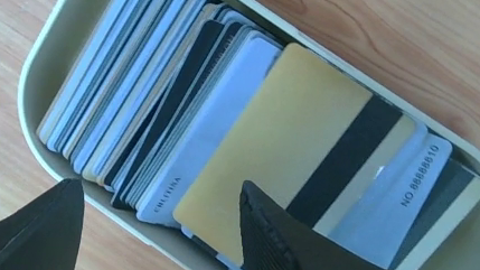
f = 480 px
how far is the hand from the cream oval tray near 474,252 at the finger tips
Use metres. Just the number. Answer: 0.122
